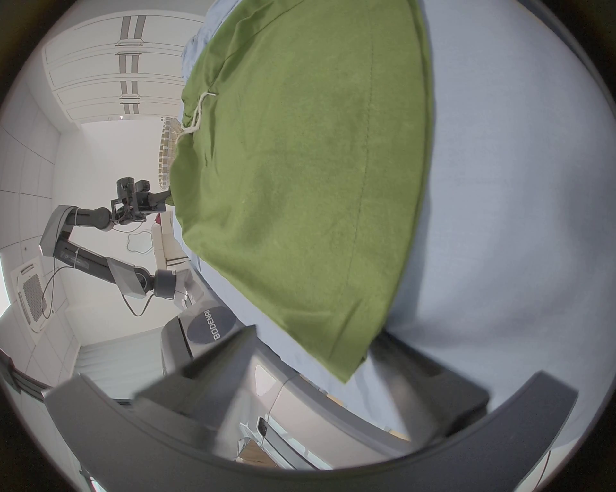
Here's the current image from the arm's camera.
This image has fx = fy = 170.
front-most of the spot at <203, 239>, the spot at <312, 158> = spot at <312, 158>
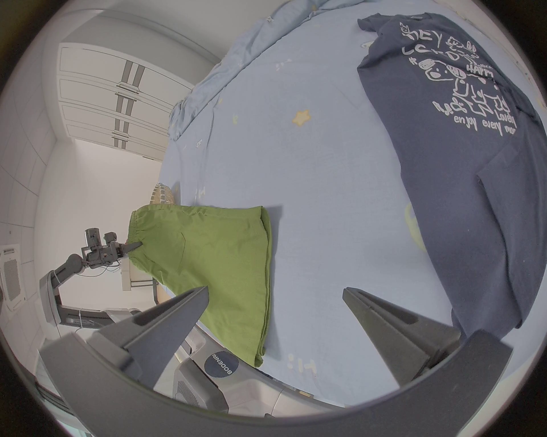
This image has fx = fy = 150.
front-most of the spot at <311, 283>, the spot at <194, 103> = spot at <311, 283>
